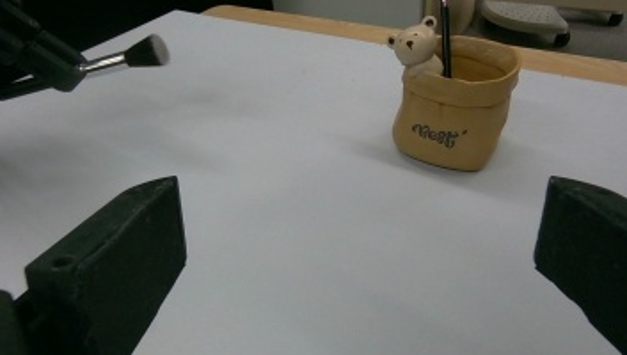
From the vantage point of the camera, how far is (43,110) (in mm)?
446

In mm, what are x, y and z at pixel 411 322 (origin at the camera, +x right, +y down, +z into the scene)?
(52, 77, 207)

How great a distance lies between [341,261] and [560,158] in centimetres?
18.5

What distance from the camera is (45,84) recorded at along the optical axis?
1.043 feet

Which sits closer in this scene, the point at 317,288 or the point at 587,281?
the point at 587,281

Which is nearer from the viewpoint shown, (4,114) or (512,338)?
(512,338)

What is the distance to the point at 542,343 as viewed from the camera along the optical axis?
189mm

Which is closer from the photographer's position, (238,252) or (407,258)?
(407,258)

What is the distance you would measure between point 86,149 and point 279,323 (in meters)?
0.275

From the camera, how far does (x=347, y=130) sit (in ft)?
1.128

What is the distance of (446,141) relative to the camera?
0.881 feet

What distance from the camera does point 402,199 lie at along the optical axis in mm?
273

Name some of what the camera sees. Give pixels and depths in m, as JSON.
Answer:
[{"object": "tan sack-shaped holder", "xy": [455, 105], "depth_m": 0.248}]

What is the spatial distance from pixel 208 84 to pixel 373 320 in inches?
13.18

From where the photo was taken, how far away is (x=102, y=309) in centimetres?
6.2

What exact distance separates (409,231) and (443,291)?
1.83 inches

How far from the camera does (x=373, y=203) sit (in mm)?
274

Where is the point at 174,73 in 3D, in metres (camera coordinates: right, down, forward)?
(-0.170, -0.128, 0.477)
